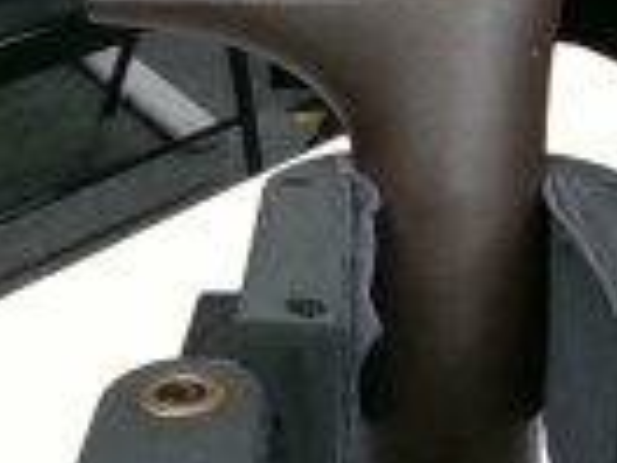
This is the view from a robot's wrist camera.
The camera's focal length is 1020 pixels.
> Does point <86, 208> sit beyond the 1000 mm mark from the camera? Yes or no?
Yes.
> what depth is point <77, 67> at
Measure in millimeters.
1687 mm.
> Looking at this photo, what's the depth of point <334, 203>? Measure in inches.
3.8 in.
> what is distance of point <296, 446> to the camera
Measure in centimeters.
8.1 cm.
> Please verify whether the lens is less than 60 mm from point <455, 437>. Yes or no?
No.
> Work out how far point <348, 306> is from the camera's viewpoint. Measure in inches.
3.3 in.
